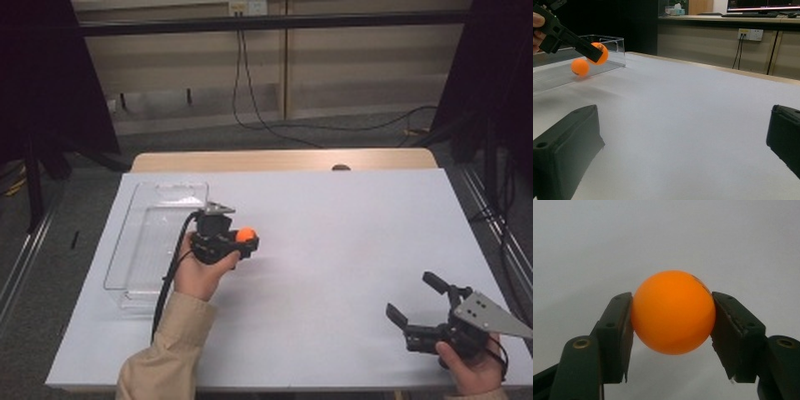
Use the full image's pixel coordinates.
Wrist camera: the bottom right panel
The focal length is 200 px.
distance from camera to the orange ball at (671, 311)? 0.073 m
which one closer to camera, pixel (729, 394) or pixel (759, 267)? pixel (729, 394)
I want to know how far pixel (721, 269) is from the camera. 0.228 m
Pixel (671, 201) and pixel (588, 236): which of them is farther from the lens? pixel (671, 201)
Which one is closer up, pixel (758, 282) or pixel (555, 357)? pixel (555, 357)
